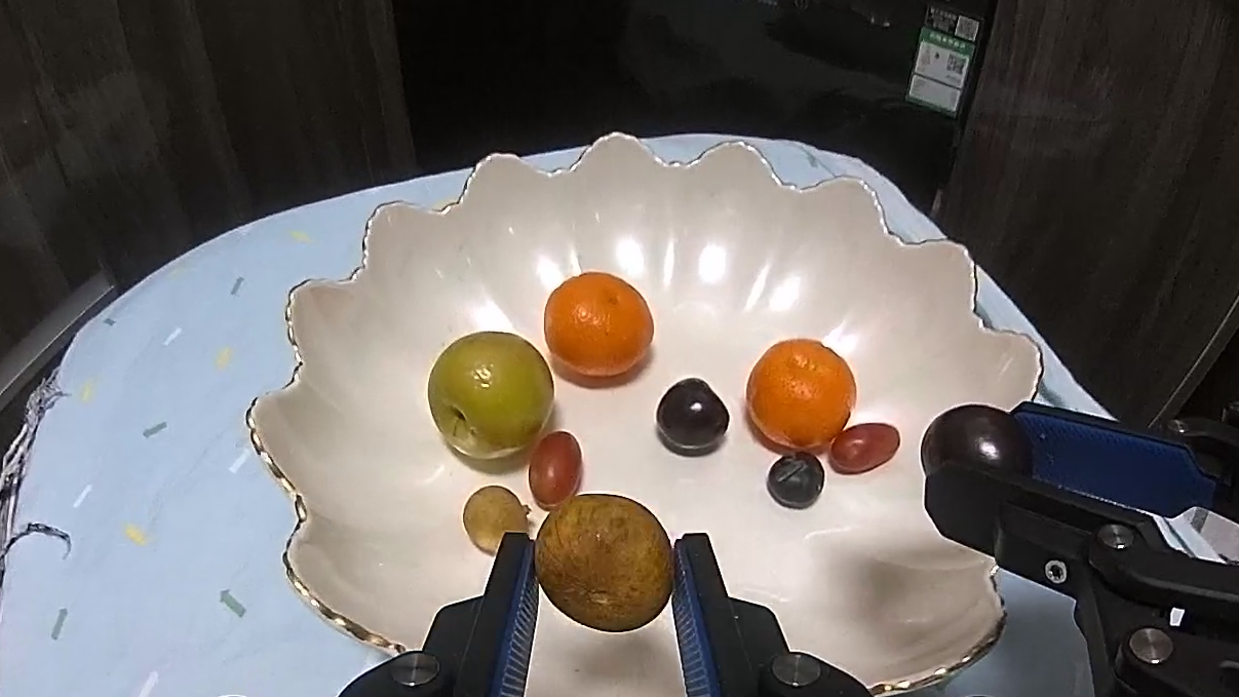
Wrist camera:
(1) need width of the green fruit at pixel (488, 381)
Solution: about 4.6 cm
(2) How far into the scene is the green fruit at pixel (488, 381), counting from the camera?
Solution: about 22.0 cm
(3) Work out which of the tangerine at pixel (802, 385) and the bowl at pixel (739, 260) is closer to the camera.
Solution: the tangerine
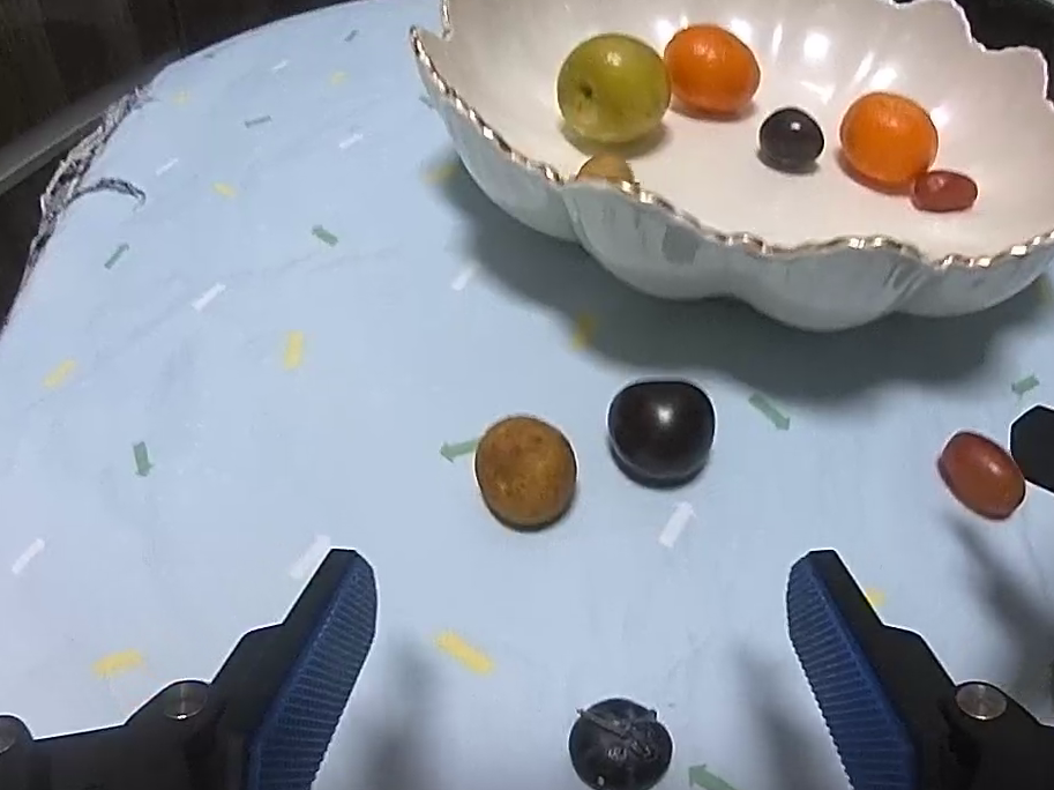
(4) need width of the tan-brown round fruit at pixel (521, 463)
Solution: about 2.5 cm
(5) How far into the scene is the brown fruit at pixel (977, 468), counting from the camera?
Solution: about 18.0 cm
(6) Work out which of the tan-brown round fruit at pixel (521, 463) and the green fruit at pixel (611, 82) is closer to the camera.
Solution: the tan-brown round fruit
